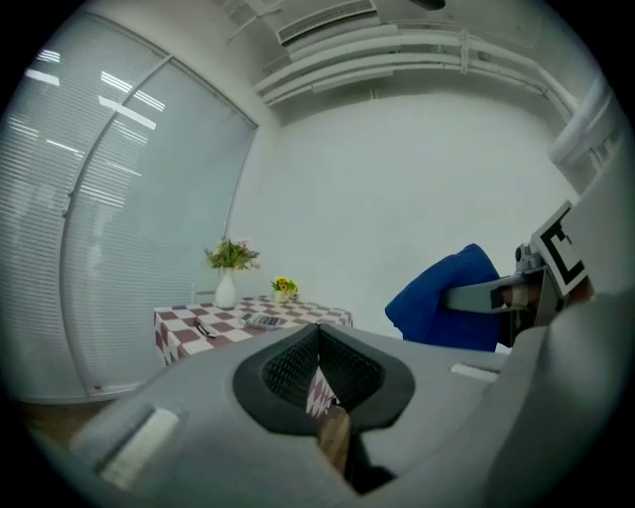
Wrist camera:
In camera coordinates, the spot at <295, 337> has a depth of 85 millimetres.
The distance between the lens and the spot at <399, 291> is 769 millimetres.
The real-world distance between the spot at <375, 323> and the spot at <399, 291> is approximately 235 millimetres.
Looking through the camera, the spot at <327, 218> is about 1020 millimetres away.
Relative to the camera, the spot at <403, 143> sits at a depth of 859 millimetres.
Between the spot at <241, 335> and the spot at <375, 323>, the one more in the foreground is the spot at <241, 335>.
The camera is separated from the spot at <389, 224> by 844 millimetres.
